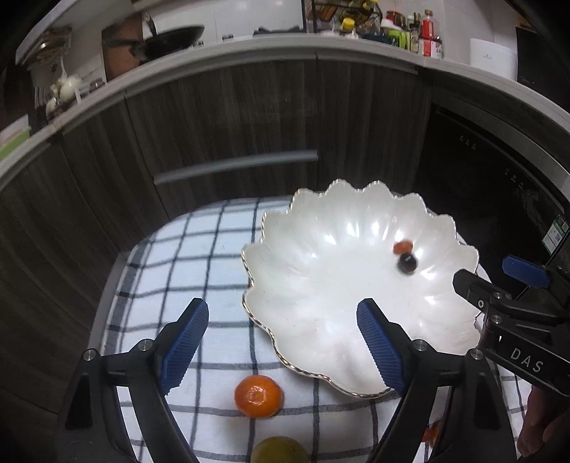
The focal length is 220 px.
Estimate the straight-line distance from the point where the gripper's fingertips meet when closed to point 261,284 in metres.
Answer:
0.10

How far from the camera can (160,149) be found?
1.926ft

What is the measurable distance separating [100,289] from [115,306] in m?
0.73

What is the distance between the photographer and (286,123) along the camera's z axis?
0.59m

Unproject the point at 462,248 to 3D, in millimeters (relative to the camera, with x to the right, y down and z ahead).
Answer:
(231, 7, 213)

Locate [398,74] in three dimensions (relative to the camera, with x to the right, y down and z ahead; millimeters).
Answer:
(367, -538, 467)

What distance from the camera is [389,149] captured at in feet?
2.22

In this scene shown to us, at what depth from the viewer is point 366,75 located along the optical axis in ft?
1.58

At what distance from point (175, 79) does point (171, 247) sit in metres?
0.50

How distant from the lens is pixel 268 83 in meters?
0.50

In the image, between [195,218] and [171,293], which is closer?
[171,293]

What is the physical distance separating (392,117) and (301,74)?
0.34 meters

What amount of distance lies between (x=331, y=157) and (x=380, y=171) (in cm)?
21.4

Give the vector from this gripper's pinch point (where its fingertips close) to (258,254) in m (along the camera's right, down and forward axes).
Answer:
(-0.027, -0.022, 0.113)

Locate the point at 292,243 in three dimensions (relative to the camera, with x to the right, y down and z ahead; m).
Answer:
(0.013, 0.001, 0.286)

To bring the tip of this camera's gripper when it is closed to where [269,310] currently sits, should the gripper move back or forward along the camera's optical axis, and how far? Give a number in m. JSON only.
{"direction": "forward", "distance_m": 0.080}

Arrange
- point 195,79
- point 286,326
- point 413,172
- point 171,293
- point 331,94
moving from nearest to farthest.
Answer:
1. point 286,326
2. point 171,293
3. point 195,79
4. point 331,94
5. point 413,172

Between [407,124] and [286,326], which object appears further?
[407,124]

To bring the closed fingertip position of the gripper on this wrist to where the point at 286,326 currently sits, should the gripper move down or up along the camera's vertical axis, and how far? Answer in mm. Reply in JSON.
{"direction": "down", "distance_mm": 49}

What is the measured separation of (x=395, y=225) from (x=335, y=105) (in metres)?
0.48

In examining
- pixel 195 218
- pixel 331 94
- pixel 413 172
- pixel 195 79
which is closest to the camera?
pixel 195 218

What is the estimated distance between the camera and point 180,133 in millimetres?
564

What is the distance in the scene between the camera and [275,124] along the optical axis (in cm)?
59.4

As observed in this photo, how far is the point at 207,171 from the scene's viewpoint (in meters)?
0.67

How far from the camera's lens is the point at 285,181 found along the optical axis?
743 mm

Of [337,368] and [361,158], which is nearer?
[337,368]

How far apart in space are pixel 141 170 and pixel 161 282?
55.8cm
